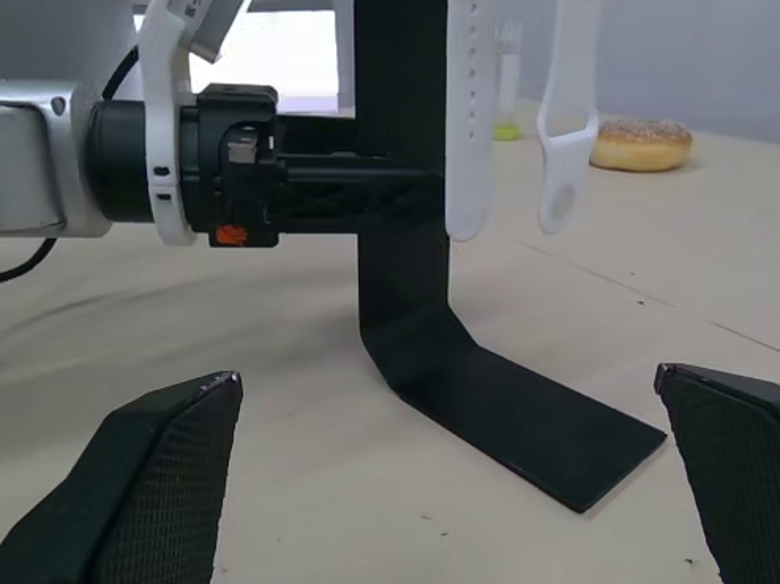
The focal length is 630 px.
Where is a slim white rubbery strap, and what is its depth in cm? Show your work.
Pixel: (461, 136)
Opposite edges: (448, 97), (497, 98)
Apparent size = sqrt((497 - 448)^2 + (98 - 97)^2) = 49 px
Real size: about 1.7 cm
Depth = focal length * real size / apparent size = 630 * 1.7 / 49 = 21.9 cm
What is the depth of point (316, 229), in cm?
24.7
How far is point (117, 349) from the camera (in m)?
0.302
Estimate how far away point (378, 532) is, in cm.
19.9
